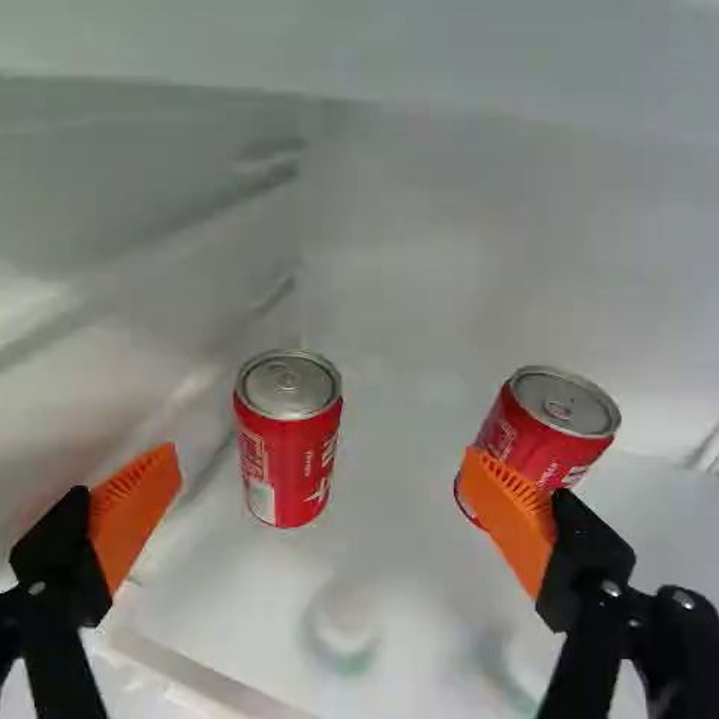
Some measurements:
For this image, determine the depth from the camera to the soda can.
Around 17.7 cm
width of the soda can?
Around 5.1 cm
